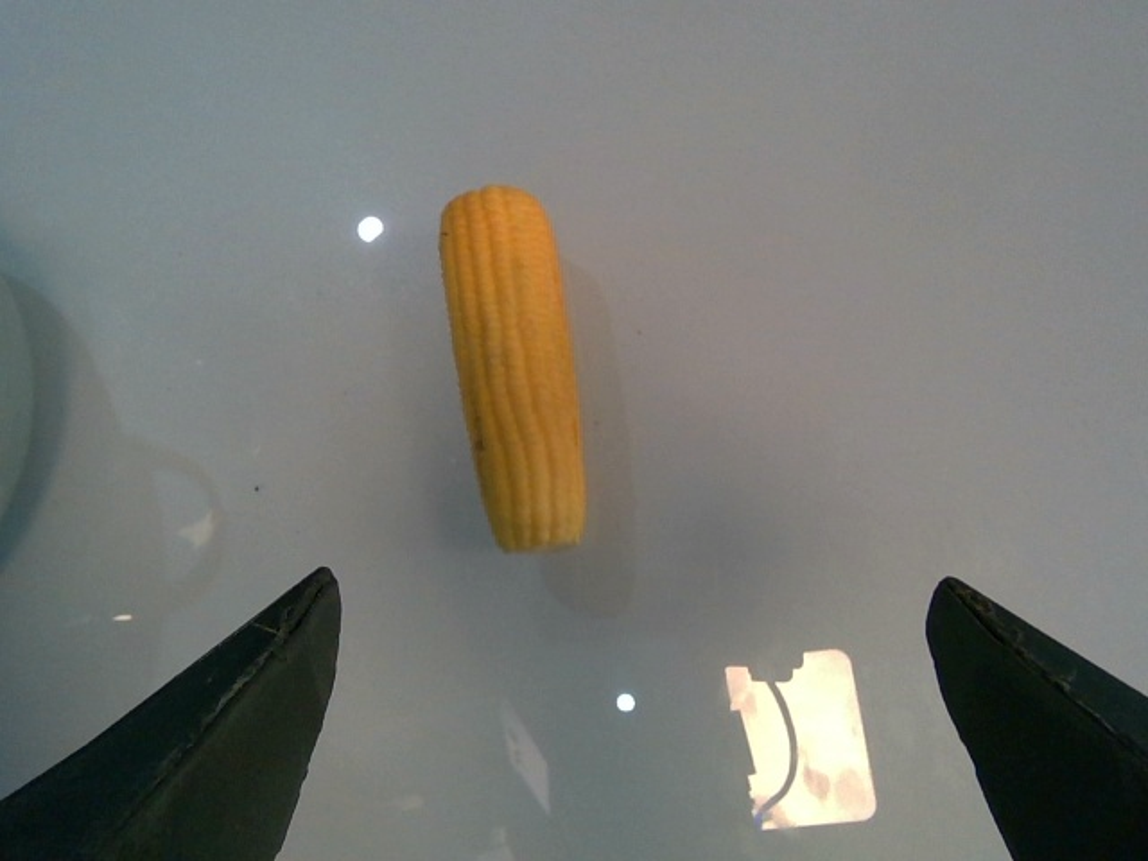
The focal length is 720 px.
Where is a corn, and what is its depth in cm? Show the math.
Pixel: (495, 241)
Edge pixels: (488, 187), (542, 547)
Apparent span = √((542 − 488)² + (547 − 187)²) = 364 px
Real span ≈ 14.7 cm
Depth = focal length × real span / apparent span = 720 × 14.7 / 364 = 29.1 cm
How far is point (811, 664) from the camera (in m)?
0.293
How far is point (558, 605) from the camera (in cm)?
30.8
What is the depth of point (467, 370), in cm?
28.2
